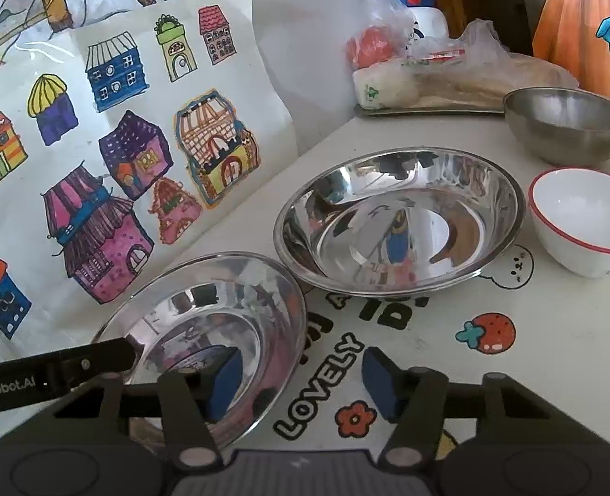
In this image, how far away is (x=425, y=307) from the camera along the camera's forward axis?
0.624ft

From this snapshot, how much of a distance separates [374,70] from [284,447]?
0.44m

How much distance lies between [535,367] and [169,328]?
0.682 ft

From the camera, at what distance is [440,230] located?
224mm

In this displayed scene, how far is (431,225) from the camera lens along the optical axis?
0.761ft

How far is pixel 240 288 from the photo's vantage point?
20.7cm

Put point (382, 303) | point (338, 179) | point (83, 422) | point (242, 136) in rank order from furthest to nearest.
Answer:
point (242, 136) > point (338, 179) > point (382, 303) > point (83, 422)

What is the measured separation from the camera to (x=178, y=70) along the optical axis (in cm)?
28.6

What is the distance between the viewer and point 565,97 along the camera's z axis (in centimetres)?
25.7

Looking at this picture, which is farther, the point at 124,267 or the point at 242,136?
the point at 242,136

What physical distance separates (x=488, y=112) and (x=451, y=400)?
1.287 feet

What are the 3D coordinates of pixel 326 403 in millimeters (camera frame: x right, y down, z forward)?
(11, 77, 161)

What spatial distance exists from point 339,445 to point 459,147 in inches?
11.90

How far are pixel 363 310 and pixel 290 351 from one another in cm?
5.5

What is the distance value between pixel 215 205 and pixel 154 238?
0.07m

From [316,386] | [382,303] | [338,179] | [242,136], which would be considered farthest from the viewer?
[242,136]

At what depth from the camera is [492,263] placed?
19.7 cm

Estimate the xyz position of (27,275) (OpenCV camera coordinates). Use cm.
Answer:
(-22.0, 1.8, 21.4)

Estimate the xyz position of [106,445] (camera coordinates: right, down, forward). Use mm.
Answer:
(-38, 36, 51)

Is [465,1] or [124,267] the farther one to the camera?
[465,1]

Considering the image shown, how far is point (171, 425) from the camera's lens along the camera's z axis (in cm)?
6.2

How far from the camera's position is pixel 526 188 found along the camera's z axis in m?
0.24

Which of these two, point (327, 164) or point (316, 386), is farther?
point (327, 164)
